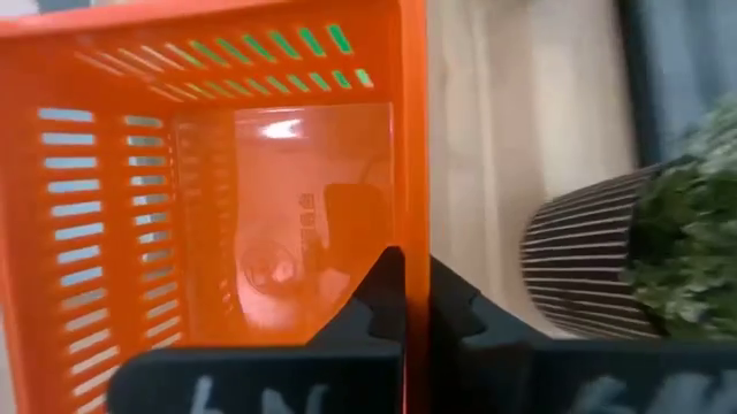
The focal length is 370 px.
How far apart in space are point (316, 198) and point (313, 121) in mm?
39

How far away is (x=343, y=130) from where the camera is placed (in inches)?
7.24

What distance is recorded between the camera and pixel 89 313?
0.15 metres

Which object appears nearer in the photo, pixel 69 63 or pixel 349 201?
pixel 69 63

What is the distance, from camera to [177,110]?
0.19m

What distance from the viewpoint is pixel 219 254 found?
197mm

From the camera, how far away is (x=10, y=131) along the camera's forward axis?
0.13m

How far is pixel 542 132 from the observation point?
1.117 ft

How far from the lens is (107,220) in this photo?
0.527 feet

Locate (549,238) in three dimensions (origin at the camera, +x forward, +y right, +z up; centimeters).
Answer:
(29.5, 14.3, -2.4)

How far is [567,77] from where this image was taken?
35.8 cm

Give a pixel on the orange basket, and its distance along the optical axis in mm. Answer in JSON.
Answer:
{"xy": [416, 197], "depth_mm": 80}

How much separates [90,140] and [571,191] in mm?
346

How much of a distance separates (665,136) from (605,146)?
0.241 ft

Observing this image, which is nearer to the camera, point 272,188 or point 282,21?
point 282,21

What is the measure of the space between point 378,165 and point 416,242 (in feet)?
0.35

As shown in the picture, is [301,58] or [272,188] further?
[272,188]

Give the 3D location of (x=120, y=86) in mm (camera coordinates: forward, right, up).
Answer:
(149, -101, 49)
